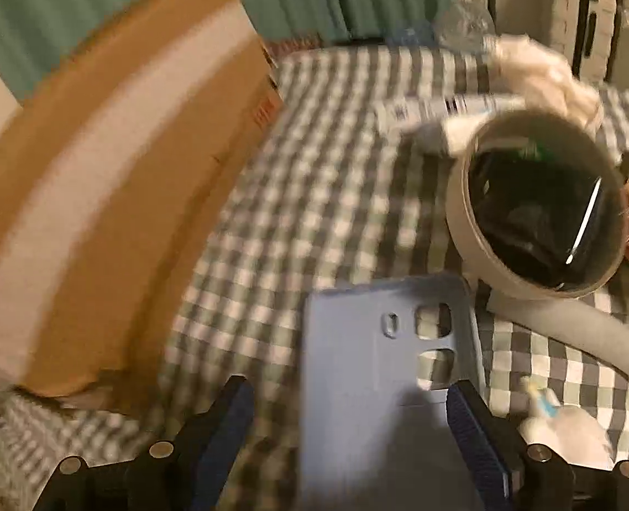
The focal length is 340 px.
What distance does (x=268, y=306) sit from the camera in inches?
6.94

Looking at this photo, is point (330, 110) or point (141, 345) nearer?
point (141, 345)

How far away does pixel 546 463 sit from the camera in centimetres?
5.1

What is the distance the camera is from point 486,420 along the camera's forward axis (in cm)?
7.2

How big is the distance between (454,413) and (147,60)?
19.9 centimetres

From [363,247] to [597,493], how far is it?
6.01 inches

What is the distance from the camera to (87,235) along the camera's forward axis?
0.13 metres

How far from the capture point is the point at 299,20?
1416 millimetres

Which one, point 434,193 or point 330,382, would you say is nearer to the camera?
point 330,382

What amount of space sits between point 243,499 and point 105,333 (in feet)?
0.35

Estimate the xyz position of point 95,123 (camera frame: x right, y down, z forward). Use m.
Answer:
(-0.100, -0.062, 0.122)

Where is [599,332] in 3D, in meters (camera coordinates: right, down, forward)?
(0.113, 0.028, 0.098)

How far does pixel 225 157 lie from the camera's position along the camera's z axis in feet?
0.70

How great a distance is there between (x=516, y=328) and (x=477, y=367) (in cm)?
2.6

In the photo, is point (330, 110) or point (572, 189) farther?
point (330, 110)

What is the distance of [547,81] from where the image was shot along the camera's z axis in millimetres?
170

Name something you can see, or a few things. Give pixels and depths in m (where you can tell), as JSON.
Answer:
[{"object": "round mirror", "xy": [540, 210]}, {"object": "phone case", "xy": [385, 448], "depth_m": 0.114}, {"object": "checked cloth", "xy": [330, 171], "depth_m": 0.215}, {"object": "crumpled tissue", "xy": [545, 72], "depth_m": 0.171}]

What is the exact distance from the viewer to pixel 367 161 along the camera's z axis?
211 mm
